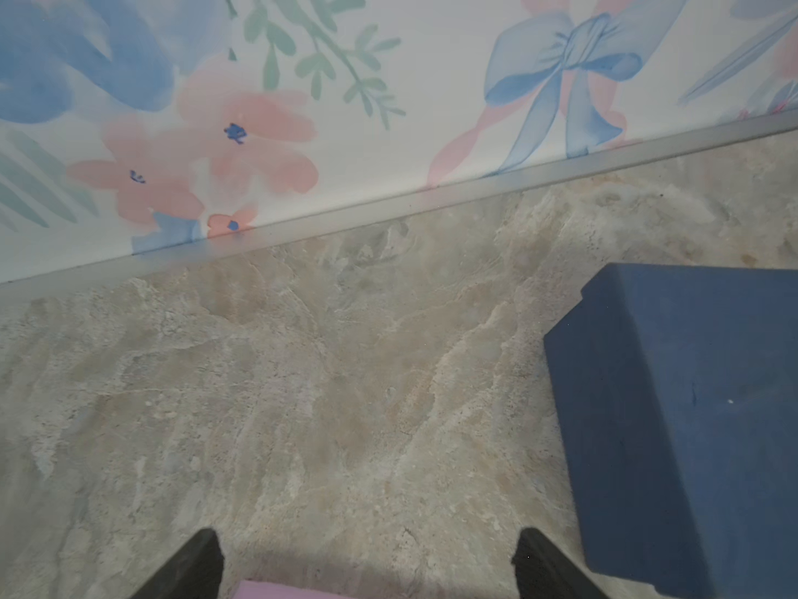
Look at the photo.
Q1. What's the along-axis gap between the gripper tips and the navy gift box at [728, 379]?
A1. approx. 0.069 m

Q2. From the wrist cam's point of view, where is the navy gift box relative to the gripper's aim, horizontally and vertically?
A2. 0.152 m to the right, 0.001 m up

